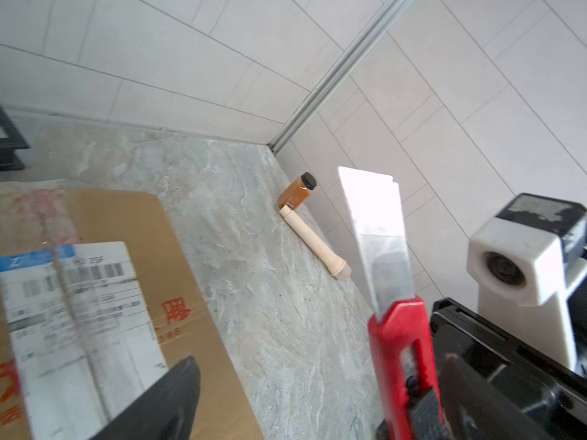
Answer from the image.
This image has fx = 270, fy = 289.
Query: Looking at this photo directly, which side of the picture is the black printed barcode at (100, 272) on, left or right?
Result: left
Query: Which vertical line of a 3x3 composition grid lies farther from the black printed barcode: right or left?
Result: right
